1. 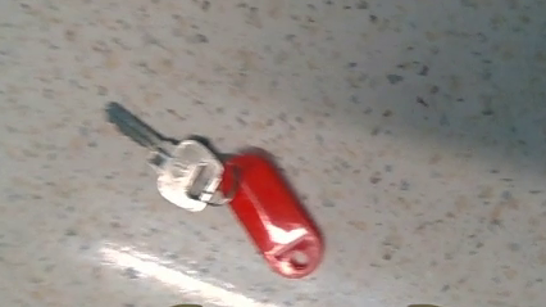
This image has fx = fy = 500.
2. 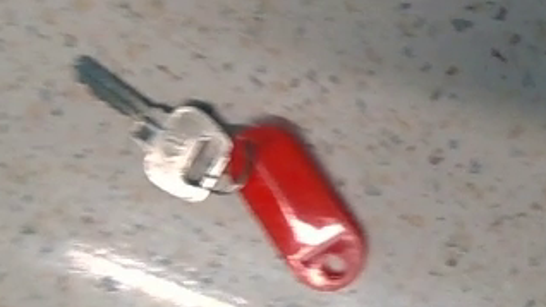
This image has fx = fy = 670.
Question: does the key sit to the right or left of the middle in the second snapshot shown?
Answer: left

